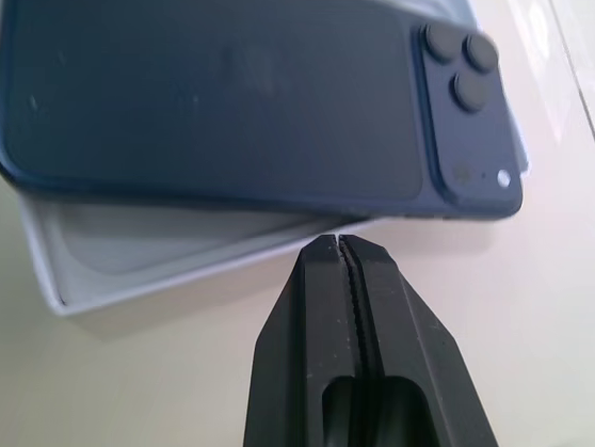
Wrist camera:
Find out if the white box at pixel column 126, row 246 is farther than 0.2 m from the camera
no
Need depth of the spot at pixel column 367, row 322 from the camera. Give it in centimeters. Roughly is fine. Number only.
7
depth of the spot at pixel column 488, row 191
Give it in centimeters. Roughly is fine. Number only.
15
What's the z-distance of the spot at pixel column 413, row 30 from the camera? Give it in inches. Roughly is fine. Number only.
6
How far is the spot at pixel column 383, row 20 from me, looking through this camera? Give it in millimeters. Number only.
144
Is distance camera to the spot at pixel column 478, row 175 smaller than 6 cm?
no
